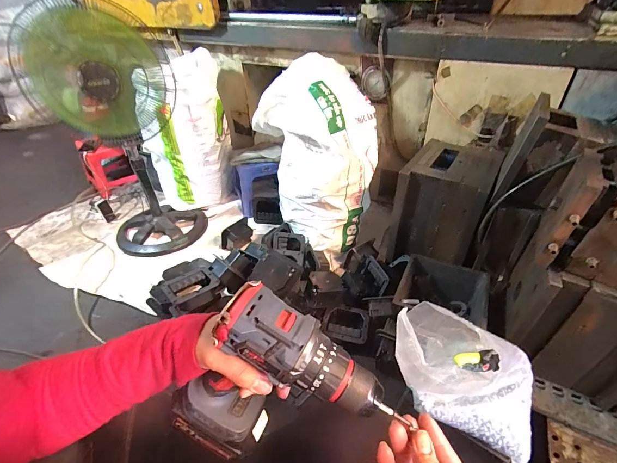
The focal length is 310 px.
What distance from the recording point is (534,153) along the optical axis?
80.0 cm

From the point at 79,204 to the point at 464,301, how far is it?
2.072 meters

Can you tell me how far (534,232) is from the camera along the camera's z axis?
87.4 centimetres

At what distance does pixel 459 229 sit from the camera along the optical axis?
1015 mm

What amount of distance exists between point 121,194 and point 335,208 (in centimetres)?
143.3

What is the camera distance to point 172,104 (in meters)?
1.417

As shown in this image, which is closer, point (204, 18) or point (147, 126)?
point (147, 126)

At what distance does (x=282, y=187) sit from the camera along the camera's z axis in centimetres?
130.4

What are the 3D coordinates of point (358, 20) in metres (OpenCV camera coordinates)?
(0.201, -0.819, 1.242)

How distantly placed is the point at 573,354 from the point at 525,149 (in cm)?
53.4

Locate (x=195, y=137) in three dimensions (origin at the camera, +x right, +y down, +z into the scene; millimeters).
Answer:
(-529, -441, 1530)

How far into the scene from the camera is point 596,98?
0.949 metres

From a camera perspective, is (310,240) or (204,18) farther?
(204,18)

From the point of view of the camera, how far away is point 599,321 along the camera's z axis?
67.0 centimetres

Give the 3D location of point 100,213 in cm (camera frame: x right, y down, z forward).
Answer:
(-107.4, -9.0, 170.0)

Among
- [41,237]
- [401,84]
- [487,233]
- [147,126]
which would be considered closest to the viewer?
[487,233]

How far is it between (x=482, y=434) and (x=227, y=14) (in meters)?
1.913

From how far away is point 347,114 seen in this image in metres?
1.239

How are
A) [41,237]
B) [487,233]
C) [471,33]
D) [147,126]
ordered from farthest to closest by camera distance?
[41,237], [147,126], [471,33], [487,233]

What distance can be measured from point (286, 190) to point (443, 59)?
0.745 m

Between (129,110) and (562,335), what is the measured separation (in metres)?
1.606

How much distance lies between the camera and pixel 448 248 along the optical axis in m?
1.063
